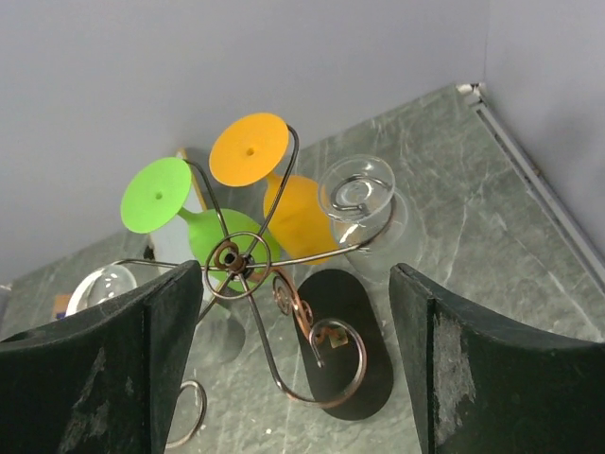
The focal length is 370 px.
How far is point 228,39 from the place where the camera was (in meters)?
0.54

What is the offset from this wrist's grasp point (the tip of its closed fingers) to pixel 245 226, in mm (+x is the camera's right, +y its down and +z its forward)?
(-66, -14, 252)

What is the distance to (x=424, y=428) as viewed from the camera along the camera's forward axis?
0.337ft

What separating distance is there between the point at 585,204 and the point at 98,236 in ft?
3.03

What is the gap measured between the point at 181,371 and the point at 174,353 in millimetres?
12

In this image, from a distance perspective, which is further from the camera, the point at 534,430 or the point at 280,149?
the point at 280,149

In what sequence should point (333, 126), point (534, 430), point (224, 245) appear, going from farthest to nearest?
point (333, 126)
point (224, 245)
point (534, 430)

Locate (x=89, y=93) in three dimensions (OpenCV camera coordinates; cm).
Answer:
(-33.1, -19.7, 55.3)

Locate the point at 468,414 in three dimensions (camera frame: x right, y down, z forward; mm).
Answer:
(32, 39, 75)

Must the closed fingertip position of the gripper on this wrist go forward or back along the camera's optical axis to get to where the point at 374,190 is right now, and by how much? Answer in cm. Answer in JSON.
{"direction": "forward", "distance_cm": 10.9}

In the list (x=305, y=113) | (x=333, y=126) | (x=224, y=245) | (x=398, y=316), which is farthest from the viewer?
(x=333, y=126)

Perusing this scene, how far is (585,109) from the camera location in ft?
1.46

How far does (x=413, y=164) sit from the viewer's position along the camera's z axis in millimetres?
648

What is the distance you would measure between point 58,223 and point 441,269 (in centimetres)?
75.9

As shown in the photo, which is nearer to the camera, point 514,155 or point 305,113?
point 514,155

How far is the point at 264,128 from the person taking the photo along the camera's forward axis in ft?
1.05

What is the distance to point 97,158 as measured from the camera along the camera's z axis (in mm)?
657

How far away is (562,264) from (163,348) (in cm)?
54.5

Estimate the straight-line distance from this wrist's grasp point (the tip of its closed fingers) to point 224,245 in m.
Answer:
0.13

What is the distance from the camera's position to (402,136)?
685 mm

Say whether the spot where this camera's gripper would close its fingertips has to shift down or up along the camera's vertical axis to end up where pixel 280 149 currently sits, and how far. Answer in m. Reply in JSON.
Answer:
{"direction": "up", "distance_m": 0.077}

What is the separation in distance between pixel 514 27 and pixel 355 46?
9.01 inches

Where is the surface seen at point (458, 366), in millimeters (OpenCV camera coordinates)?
(32, 31, 79)

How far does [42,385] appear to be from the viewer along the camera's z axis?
0.198 feet

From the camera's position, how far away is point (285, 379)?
1.821 ft

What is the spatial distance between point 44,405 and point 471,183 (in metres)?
0.62

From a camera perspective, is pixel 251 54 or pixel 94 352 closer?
pixel 94 352
